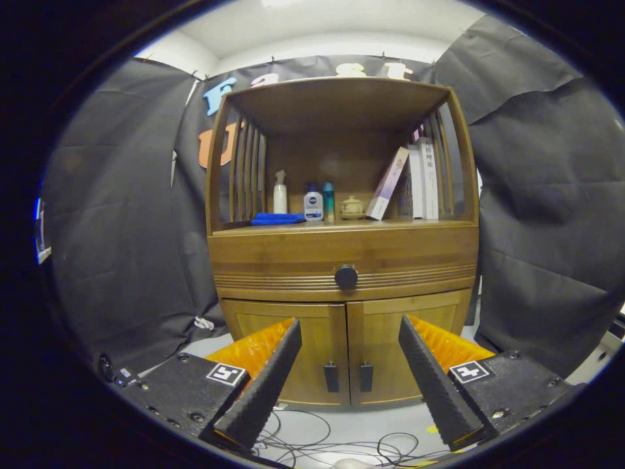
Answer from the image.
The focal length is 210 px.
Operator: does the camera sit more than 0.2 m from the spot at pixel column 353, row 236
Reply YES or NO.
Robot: YES
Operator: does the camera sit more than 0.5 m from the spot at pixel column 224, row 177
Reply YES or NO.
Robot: YES
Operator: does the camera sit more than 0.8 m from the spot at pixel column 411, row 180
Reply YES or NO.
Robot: NO
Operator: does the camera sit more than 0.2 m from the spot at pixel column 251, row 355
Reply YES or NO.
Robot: NO
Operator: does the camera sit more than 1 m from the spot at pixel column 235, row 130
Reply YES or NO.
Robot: NO
